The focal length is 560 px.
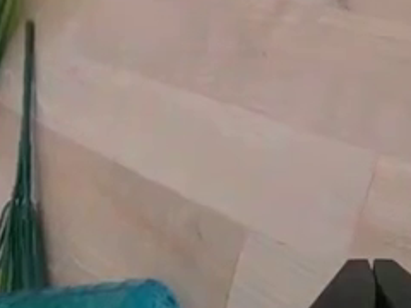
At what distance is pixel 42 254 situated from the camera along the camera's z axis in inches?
13.63

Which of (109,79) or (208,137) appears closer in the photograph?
(208,137)

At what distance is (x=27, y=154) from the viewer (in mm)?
370

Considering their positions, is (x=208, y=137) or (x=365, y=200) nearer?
(x=365, y=200)

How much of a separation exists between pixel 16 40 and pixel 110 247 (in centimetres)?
17.4

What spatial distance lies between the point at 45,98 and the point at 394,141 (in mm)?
244

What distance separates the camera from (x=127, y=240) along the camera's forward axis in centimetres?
29.0

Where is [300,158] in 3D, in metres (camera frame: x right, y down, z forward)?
(0.037, 0.002, 0.212)

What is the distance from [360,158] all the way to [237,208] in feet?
0.21

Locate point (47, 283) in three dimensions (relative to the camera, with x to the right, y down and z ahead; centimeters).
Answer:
(-8.9, 7.6, 34.3)

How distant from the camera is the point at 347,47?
0.20 m

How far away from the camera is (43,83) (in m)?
0.37

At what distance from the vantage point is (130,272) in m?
0.29

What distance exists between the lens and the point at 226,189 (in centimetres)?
24.1

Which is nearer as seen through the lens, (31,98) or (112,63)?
(112,63)

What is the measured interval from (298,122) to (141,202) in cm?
10.3

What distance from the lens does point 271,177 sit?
0.22m

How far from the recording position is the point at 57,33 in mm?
361

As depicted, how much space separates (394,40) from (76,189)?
0.21m

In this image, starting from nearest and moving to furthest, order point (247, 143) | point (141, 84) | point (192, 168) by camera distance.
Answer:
point (247, 143), point (192, 168), point (141, 84)

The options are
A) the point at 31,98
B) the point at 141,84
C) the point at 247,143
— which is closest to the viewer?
the point at 247,143

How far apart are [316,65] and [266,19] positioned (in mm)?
35

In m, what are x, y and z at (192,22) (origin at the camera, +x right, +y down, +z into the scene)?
(-0.004, -0.061, 0.268)
